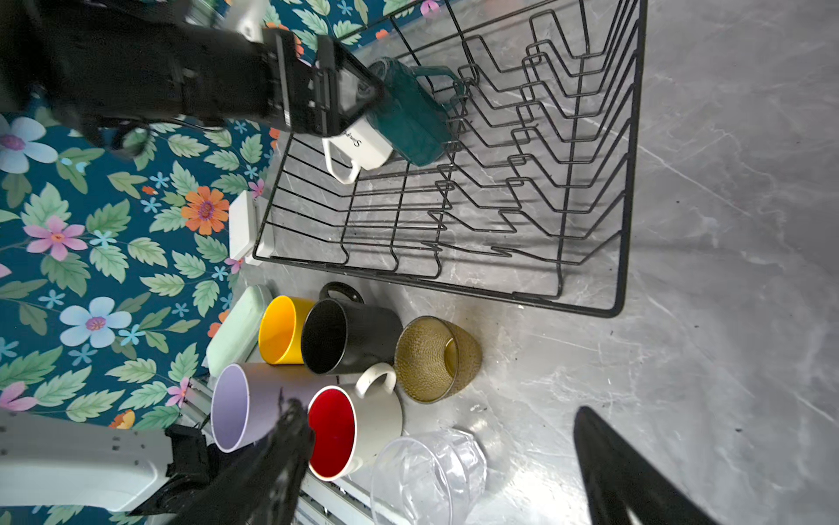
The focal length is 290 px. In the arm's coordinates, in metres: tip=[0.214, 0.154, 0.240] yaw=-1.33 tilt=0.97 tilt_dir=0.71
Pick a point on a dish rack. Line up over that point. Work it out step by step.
Dish rack: pixel (505, 223)
Spot straight below the gripper: (570, 387)
Offset right in the picture: about -0.044 m
Offset up in the picture: about 0.167 m
Picture right, in the arm's axes = (cos(yaw), sin(yaw)) = (cos(-1.33), sin(-1.33)) = (0.238, -0.971)
Picture up, in the arm's axes = (-sin(yaw), cos(yaw)) = (0.971, 0.238)
Move = offset right * picture right + offset up * picture up = -0.044 * (0.238, -0.971) + 0.167 * (0.971, 0.238) = (0.152, 0.082) m
Target = tip + move = (0.214, 0.154) + (0.152, 0.082) = (0.366, 0.236) m
Distance to move = sqrt(0.152^2 + 0.082^2) = 0.173 m
Lined up before the move (within 0.02 m)? 0.173 >= 0.02, so no
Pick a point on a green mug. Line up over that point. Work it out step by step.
Green mug: pixel (409, 117)
Spot straight below the gripper: (570, 387)
Offset right in the picture: about -0.111 m
Offset up in the picture: about 0.271 m
Picture right, in the arm's axes = (cos(yaw), sin(yaw)) = (cos(-1.33), sin(-1.33)) = (0.238, -0.971)
Picture up, in the arm's axes = (-sin(yaw), cos(yaw)) = (0.971, 0.238)
Move = offset right * picture right + offset up * picture up = -0.111 * (0.238, -0.971) + 0.271 * (0.971, 0.238) = (0.237, 0.172) m
Target = tip + move = (0.214, 0.154) + (0.237, 0.172) = (0.451, 0.326) m
Distance to move = sqrt(0.237^2 + 0.172^2) = 0.293 m
Lined up before the move (within 0.02 m)? 0.293 >= 0.02, so no
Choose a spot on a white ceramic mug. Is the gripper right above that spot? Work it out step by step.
White ceramic mug: pixel (359, 418)
Spot straight below the gripper: (570, 387)
Offset right in the picture: about -0.191 m
Offset up in the picture: about -0.027 m
Picture right, in the arm's axes = (cos(yaw), sin(yaw)) = (cos(-1.33), sin(-1.33)) = (0.238, -0.971)
Picture up, in the arm's axes = (-sin(yaw), cos(yaw)) = (0.971, 0.238)
Move = offset right * picture right + offset up * picture up = -0.191 * (0.238, -0.971) + (-0.027) * (0.971, 0.238) = (-0.072, 0.179) m
Target = tip + move = (0.214, 0.154) + (-0.072, 0.179) = (0.142, 0.333) m
Distance to move = sqrt((-0.072)^2 + 0.179^2) = 0.193 m
Lined up (within 0.02 m)? 0.193 >= 0.02, so no
